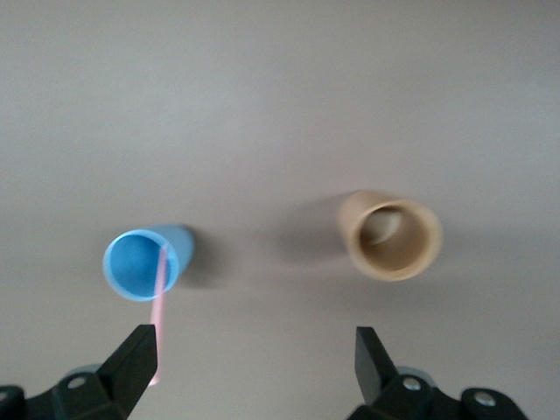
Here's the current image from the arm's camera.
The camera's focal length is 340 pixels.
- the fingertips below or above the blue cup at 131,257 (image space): below
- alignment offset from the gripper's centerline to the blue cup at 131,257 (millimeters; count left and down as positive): (+174, +28)
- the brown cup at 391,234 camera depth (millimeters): 444
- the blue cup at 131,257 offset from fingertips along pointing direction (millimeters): 256
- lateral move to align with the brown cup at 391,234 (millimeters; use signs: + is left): -157
